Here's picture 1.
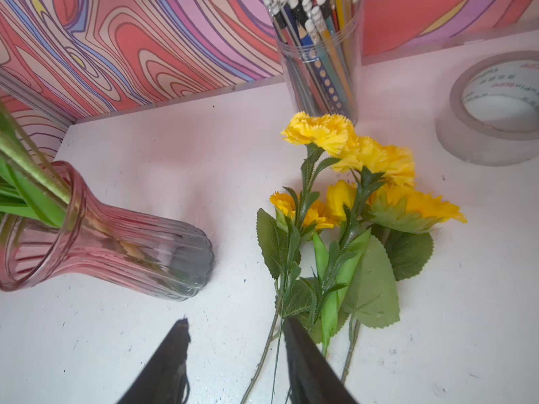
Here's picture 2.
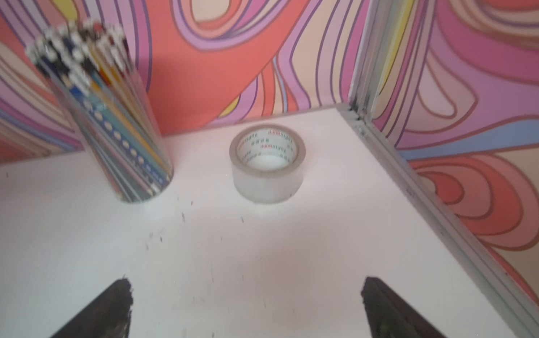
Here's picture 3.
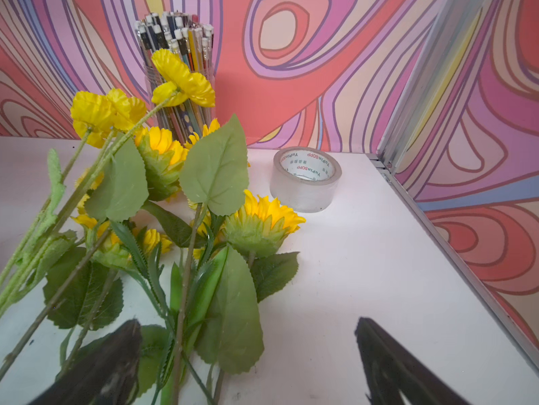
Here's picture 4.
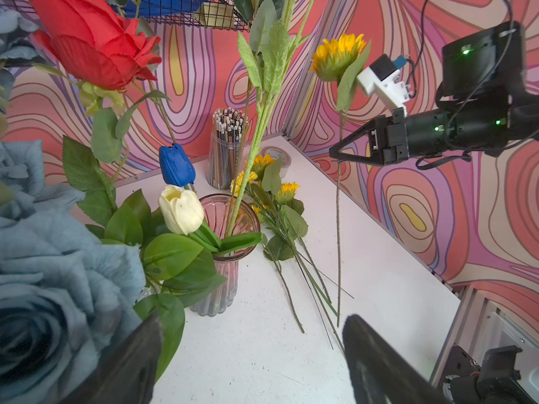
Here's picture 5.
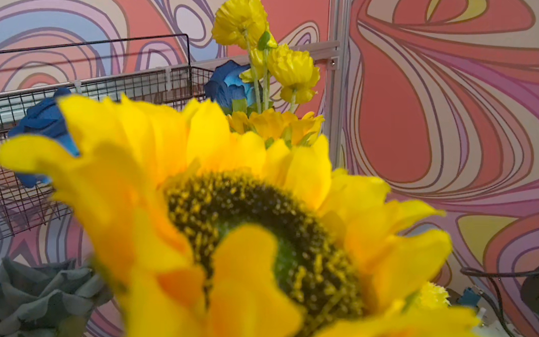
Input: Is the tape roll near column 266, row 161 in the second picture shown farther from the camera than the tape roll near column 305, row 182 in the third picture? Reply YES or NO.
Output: YES
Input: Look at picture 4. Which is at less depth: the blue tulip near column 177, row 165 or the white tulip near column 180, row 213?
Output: the white tulip
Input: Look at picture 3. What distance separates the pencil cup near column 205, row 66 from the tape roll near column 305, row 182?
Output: 0.179 m
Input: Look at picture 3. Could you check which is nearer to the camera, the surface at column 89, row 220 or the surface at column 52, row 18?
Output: the surface at column 89, row 220
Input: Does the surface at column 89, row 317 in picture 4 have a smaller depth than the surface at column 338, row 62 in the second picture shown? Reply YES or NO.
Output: YES
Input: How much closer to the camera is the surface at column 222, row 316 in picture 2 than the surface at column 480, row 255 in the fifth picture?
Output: 0.513 m
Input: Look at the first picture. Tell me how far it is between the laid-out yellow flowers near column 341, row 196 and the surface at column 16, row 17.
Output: 0.705 m
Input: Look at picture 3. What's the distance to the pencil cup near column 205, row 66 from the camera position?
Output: 0.262 m
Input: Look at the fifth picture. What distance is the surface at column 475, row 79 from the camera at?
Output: 0.660 m
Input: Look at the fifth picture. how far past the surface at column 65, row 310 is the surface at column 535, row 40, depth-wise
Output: 0.433 m
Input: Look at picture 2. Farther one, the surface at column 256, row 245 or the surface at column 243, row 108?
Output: the surface at column 243, row 108
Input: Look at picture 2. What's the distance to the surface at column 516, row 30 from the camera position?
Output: 0.233 m
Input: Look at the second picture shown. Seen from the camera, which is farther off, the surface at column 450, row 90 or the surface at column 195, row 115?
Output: the surface at column 195, row 115
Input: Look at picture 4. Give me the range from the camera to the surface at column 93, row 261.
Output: 0.100 m
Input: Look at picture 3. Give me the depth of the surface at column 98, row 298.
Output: 0.187 m
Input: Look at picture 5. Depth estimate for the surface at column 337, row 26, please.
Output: 0.789 m
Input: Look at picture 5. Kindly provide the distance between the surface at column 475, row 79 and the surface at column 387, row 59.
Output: 0.162 m
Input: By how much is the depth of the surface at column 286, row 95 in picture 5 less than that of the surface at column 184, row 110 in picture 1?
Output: 0.142 m
